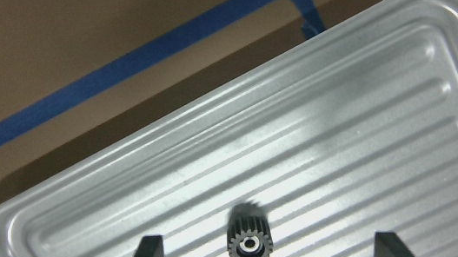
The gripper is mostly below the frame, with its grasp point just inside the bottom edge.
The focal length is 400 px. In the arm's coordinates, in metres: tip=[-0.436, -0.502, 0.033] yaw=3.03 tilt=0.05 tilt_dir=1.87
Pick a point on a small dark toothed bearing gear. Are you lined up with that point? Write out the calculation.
Small dark toothed bearing gear: at (249, 240)
Where the gripper would land: (260, 209)
Error right in the image: about -0.006 m
Error up in the image: about -0.014 m
Image right, in the arm's axes = (cos(yaw), sin(yaw)) = (cos(3.03), sin(3.03)) = (-0.994, 0.111)
Image up, in the arm's axes = (-sin(yaw), cos(yaw)) = (-0.111, -0.994)
Move = error right * image right + error up * image up = -0.006 * (-0.994, 0.111) + (-0.014) * (-0.111, -0.994) = (0.008, 0.013) m
New position = tip + move = (-0.436, -0.502) + (0.008, 0.013) = (-0.428, -0.489) m
Distance to move = sqrt(0.008^2 + 0.013^2) = 0.015 m
Lined up (within 0.02 m)? 0.015 < 0.02, so yes
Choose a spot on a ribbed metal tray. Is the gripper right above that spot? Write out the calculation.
Ribbed metal tray: at (373, 128)
Where the gripper would land: (260, 209)
Error right in the image: about 0.054 m
Error up in the image: about 0.038 m
Image right, in the arm's axes = (cos(yaw), sin(yaw)) = (cos(3.03), sin(3.03)) = (-0.994, 0.111)
Image up, in the arm's axes = (-sin(yaw), cos(yaw)) = (-0.111, -0.994)
Move = error right * image right + error up * image up = 0.054 * (-0.994, 0.111) + 0.038 * (-0.111, -0.994) = (-0.058, -0.032) m
New position = tip + move = (-0.436, -0.502) + (-0.058, -0.032) = (-0.494, -0.534) m
Distance to move = sqrt((-0.058)^2 + (-0.032)^2) = 0.066 m
Lined up (within 0.02 m)? 0.066 >= 0.02, so no
